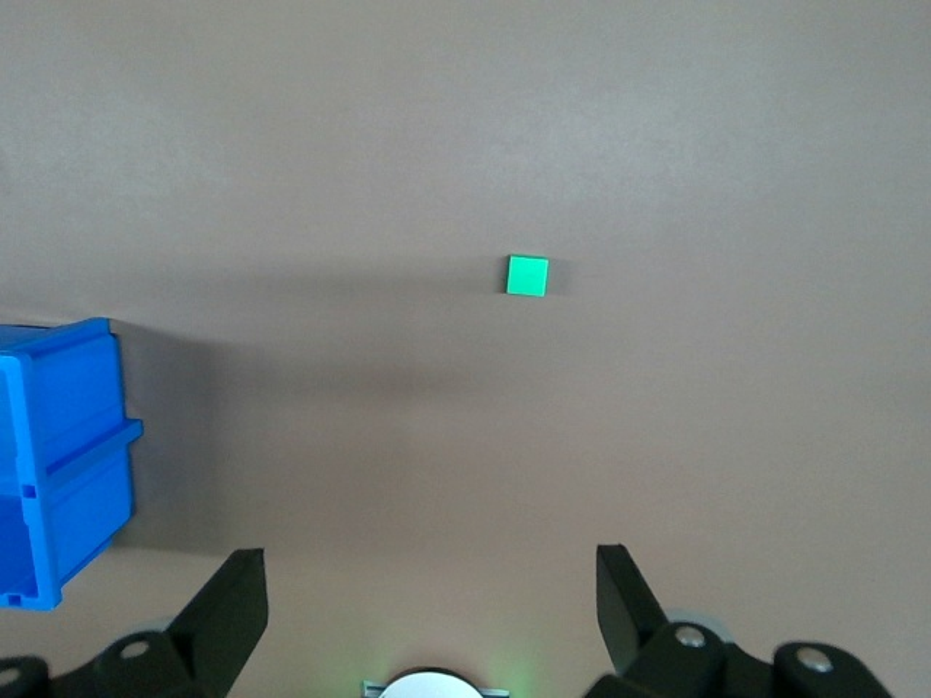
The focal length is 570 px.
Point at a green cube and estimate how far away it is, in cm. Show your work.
Position in the image: (528, 272)
Opposite edges: (507, 274), (545, 278)
Size in pixels = sqrt((545 - 507)^2 + (278 - 274)^2) = 38 px
True size: about 3.6 cm
Distance = focal length * true size / size in pixels = 570 * 3.6 / 38 = 54.0 cm
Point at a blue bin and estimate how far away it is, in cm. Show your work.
Position in the image: (66, 429)
Opposite edges: (71, 325), (71, 578)
Size in pixels = 578 - 325 = 253 px
True size: about 25.1 cm
Distance = focal length * true size / size in pixels = 570 * 25.1 / 253 = 56.5 cm
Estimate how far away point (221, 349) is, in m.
0.605
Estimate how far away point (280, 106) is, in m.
0.534
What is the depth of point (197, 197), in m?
0.562
